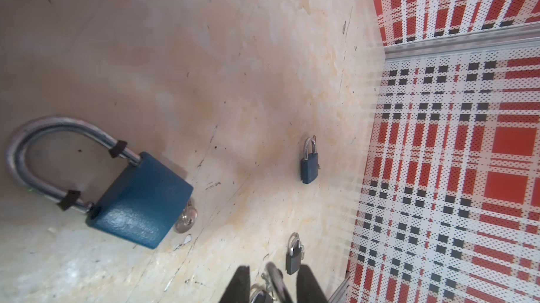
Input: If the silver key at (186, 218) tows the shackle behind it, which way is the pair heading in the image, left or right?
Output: left
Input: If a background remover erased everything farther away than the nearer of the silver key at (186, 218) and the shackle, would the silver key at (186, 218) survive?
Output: no
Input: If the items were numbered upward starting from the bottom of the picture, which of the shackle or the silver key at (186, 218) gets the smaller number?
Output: the shackle
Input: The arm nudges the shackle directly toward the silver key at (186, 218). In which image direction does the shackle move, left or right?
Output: left
